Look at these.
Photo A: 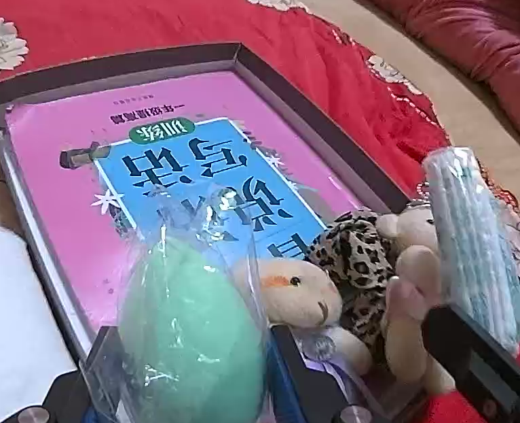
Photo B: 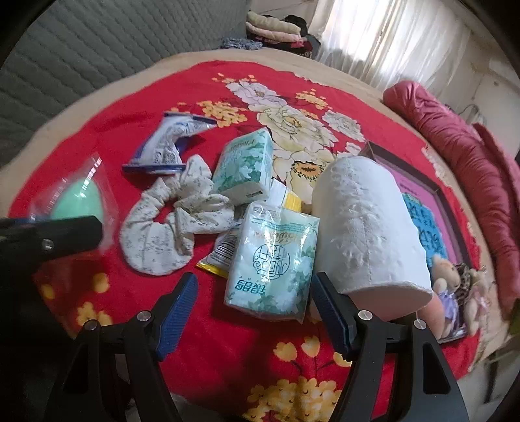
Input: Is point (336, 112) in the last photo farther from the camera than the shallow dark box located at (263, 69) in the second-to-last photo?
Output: Yes
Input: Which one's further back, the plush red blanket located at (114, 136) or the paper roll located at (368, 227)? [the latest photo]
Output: The plush red blanket
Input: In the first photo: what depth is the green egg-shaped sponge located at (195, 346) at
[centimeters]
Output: Around 9.5 cm
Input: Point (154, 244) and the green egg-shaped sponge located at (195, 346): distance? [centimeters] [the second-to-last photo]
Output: Around 3.0 cm
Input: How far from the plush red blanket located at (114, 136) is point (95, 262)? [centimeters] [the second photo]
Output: Around 18.2 cm
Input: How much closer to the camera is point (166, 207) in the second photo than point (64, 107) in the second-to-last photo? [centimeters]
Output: 11.7 cm
